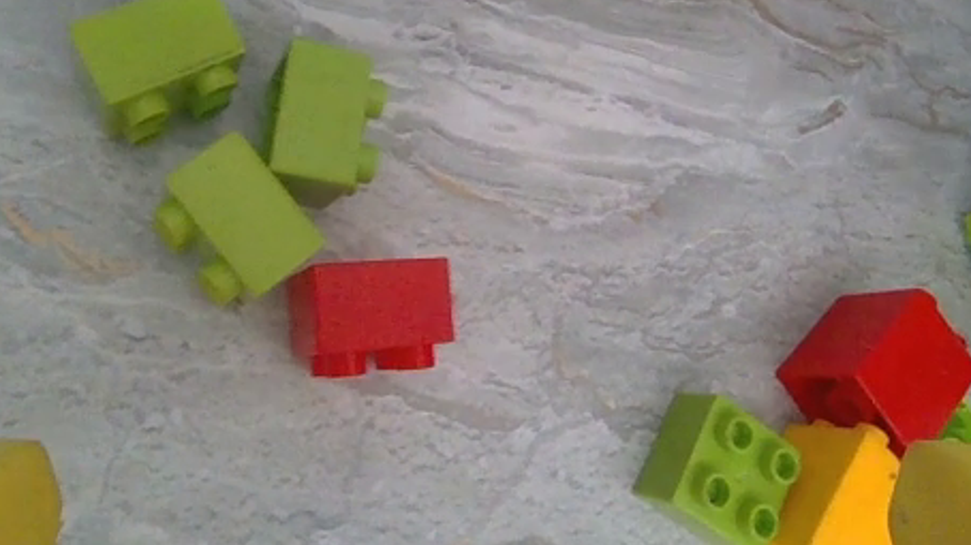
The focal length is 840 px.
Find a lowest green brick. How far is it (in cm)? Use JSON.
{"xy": [719, 471], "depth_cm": 21.8}
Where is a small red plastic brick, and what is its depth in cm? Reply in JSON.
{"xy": [882, 360], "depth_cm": 23.0}
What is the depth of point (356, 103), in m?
0.191
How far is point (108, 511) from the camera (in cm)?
18.3
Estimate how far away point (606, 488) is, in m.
0.227
